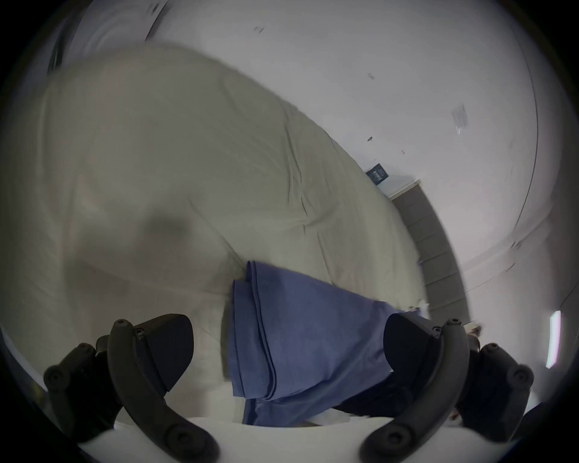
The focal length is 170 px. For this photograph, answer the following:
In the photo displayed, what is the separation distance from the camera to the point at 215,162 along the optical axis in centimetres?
21.9

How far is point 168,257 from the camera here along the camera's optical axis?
0.131m

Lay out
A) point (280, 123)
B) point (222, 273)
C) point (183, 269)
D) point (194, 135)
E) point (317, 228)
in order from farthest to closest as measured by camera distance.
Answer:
point (280, 123), point (317, 228), point (194, 135), point (222, 273), point (183, 269)

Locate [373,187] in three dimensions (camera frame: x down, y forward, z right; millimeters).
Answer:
(-284, 980, 528)

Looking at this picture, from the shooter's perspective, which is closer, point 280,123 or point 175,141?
point 175,141

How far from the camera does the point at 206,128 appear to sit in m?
0.237

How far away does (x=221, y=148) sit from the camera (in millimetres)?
239

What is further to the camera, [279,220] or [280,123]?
[280,123]

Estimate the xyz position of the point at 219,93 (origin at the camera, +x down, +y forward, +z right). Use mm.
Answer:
(-362, 325, -184)

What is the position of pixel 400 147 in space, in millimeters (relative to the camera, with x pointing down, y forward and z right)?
(-629, 999, 820)

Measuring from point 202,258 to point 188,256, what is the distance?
0.047 ft

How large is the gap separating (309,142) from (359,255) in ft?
1.351

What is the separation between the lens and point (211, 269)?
0.155 m

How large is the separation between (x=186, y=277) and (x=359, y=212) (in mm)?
525

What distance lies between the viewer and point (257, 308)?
15.0 cm

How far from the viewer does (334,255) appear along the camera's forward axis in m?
0.311

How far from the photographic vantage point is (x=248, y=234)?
0.672 feet

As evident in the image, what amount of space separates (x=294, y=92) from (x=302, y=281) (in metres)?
1.027

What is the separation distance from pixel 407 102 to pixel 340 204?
1.018m

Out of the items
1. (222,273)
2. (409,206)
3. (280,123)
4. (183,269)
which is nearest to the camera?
(183,269)

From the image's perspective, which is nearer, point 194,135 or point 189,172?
point 189,172

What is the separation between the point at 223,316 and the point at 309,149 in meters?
0.510

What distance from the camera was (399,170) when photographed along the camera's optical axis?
116.2 centimetres
